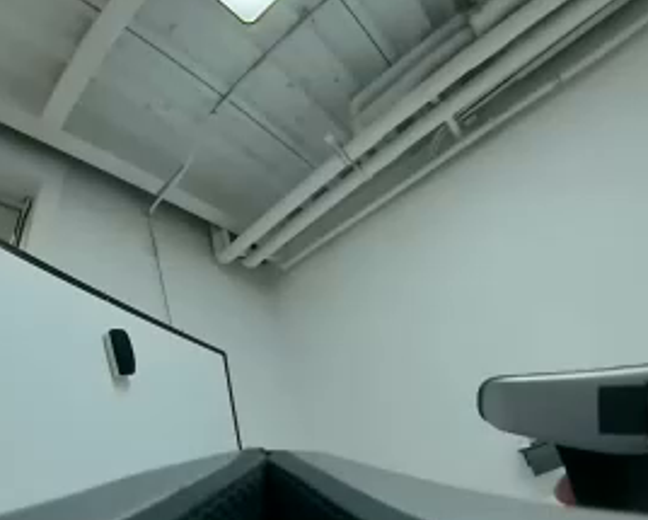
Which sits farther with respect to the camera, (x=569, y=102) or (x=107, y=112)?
(x=569, y=102)

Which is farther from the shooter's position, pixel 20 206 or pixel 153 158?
pixel 153 158

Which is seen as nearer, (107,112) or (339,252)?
(107,112)

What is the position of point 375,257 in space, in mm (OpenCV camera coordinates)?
(307, -15, 2161)

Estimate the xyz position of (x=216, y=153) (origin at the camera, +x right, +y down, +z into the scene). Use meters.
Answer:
(-0.600, -0.616, 1.978)

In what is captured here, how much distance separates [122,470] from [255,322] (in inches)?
60.05

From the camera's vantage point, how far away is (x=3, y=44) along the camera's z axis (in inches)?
42.35

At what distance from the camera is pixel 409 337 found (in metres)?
1.871

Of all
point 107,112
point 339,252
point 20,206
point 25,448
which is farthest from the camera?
point 339,252

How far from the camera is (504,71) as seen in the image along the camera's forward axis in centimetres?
168.0

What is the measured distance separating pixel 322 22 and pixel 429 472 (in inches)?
84.74

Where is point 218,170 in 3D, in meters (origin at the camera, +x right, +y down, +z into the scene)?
(-0.619, -0.545, 2.093)

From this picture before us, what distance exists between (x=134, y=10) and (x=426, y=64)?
135.5 centimetres

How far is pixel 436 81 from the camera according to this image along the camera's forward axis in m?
1.666

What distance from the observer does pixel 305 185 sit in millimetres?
1915

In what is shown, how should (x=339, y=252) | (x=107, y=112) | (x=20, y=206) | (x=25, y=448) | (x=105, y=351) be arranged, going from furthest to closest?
(x=339, y=252), (x=107, y=112), (x=20, y=206), (x=105, y=351), (x=25, y=448)

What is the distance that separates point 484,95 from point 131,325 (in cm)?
202.0

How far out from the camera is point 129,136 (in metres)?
1.689

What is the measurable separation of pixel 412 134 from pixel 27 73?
74.70 inches

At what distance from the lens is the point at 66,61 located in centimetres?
126.8

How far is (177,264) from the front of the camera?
6.067ft

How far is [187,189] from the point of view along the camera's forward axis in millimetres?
1929

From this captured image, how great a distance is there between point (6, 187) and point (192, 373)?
1.298 m
